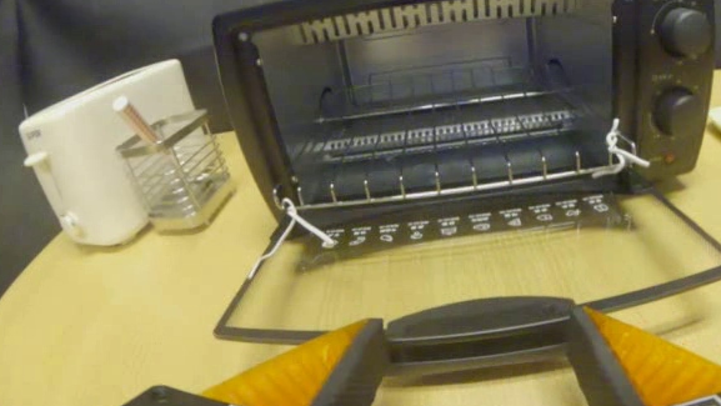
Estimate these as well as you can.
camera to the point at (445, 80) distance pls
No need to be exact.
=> 18 in.
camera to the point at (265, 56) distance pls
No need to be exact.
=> 10 in.
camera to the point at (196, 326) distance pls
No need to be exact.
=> 11 in.
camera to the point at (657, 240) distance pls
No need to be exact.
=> 9 in.
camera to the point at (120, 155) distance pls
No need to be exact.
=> 15 in.
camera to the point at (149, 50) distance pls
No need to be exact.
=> 25 in.
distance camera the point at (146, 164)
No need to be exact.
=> 15 in.
